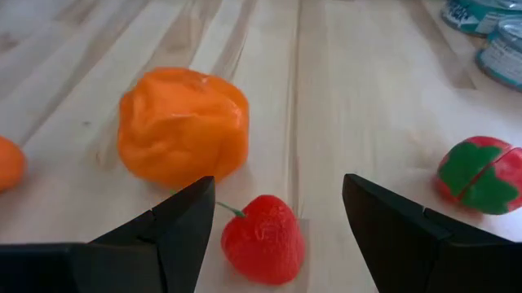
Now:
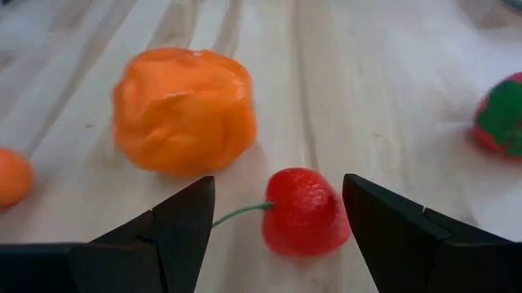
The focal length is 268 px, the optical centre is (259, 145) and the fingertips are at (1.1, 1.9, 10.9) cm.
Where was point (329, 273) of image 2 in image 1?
out of view
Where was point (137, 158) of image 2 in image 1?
[135, 166]
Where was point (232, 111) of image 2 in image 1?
[228, 137]
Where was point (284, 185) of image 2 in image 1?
[257, 209]
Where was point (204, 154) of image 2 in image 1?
[197, 171]
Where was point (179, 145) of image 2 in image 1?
[177, 160]
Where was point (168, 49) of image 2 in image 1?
[177, 68]
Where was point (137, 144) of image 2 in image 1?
[138, 154]
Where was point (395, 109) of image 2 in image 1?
[373, 150]
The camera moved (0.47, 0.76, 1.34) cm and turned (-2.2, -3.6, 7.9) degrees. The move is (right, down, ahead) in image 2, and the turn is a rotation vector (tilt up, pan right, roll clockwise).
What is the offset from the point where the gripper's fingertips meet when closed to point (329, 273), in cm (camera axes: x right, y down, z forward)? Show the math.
In image 1: out of view, so can't triangulate
Depth ≈ 11.9 cm
Right of the camera = (x − centre x) × depth ÷ focal length = (329 − 259) × 11.9 ÷ 268 = 3.1 cm
Down from the camera = (y − centre y) × depth ÷ focal length = (273 − 145) × 11.9 ÷ 268 = 5.7 cm
From the fingertips = (right, down, depth) − fingertips = (3.1, 5.7, 11.9) − (1.1, 1.9, 10.9) = (2.0, 3.8, 1.0) cm
Would closing now pinch that exact spot? no
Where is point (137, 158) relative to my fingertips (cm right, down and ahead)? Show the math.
In image 1: (135, 166)
Lens distortion: small
Without the rotation = (135, 166) rotated by (2.2, 3.6, -7.9) degrees = (158, 170)
Parallax in x = 158 − 137 = 21 px
Pixels from centre = 158 − 259 = -101 px
Depth = (focal length × move right − pixels from centre × move ahead) ÷ parallax = (268 × 0.47 − (-101) × 1.34) ÷ 21 = (125.96 − (-135.34)) ÷ 21 = 261.3 ÷ 21 = 12.4 cm
Right of the camera = (x − centre x) × depth ÷ focal length = (137 − 259) × 12.4 ÷ 268 = -5.6 cm
Down from the camera = (y − centre y) × depth ÷ focal length = (158 − 145) × 12.4 ÷ 268 = 0.6 cm
From the fingertips = (right, down, depth) − fingertips = (-5.6, 0.6, 12.4) − (1.1, 1.9, 10.9) = (-6.7, -1.3, 1.5) cm
Would closing now pinch that exact spot? no
